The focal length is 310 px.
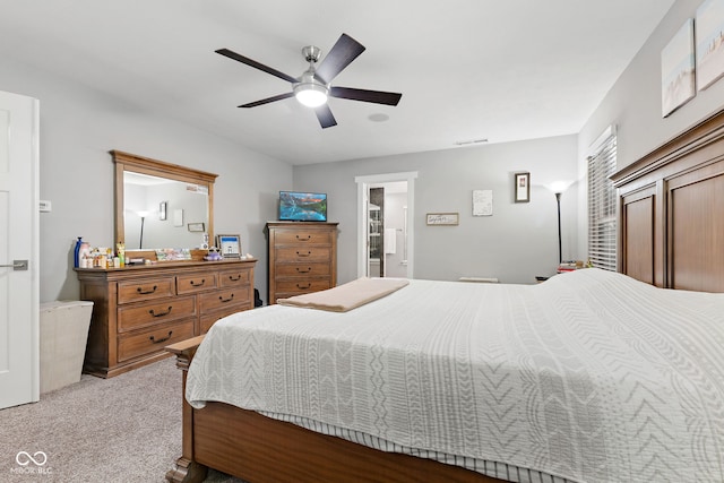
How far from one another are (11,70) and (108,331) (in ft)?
7.00

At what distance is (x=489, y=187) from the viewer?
4.46 meters

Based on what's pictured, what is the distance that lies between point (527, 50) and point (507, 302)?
1.83 metres

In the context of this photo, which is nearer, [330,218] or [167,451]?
[167,451]

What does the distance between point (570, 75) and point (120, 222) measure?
170 inches

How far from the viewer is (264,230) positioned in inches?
200

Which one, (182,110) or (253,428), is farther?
(182,110)

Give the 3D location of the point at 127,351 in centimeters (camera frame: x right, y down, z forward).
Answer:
(-202, 95, 269)

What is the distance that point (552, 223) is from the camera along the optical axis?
4156 mm

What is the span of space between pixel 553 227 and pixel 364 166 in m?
2.93

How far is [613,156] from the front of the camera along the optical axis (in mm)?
2850

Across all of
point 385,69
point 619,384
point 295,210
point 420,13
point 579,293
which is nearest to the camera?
point 619,384

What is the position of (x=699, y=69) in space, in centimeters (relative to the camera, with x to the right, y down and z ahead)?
(172, -88, 159)

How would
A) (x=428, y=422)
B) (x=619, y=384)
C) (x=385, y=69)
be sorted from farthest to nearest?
1. (x=385, y=69)
2. (x=428, y=422)
3. (x=619, y=384)

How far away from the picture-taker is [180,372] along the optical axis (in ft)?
8.89

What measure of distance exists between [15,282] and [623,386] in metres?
3.27

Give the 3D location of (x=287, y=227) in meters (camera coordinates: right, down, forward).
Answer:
(-1.16, -0.21, 4.88)

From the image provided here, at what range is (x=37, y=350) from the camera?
7.10 ft

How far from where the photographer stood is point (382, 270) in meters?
6.50

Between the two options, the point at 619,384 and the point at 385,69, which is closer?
the point at 619,384

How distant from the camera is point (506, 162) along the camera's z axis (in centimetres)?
438

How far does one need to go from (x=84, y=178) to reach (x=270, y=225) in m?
2.29

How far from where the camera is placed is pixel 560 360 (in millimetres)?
891
